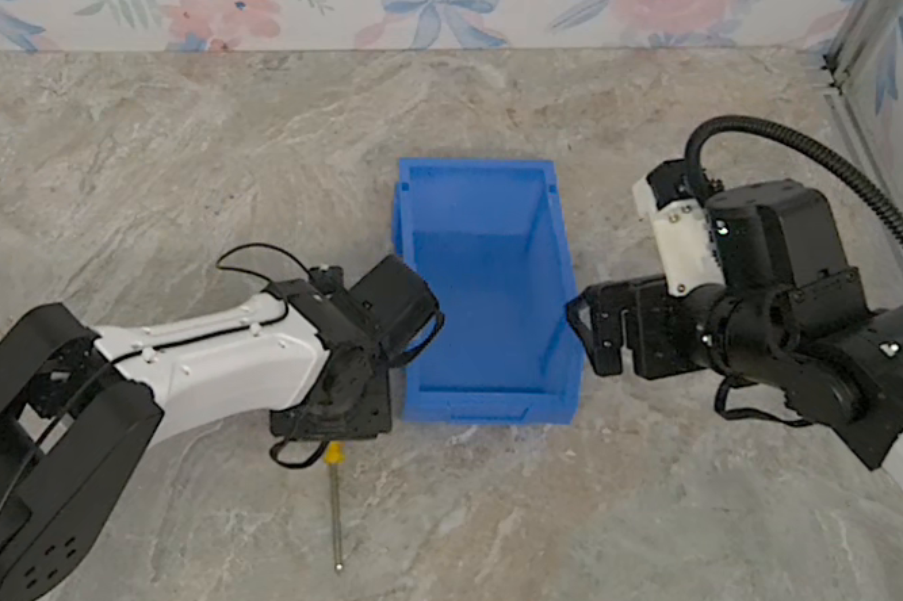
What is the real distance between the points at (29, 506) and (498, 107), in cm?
81.6
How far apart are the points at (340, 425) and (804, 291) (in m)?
0.367
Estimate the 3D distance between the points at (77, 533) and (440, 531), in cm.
46.1
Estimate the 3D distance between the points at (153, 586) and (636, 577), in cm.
40.7
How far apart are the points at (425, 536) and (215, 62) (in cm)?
60.7
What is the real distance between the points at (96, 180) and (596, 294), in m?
0.599
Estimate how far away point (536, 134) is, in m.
1.155
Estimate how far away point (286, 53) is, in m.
1.229
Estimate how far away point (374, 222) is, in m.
1.081
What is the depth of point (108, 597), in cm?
84.3
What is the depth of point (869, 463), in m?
0.541
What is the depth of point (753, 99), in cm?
118.8
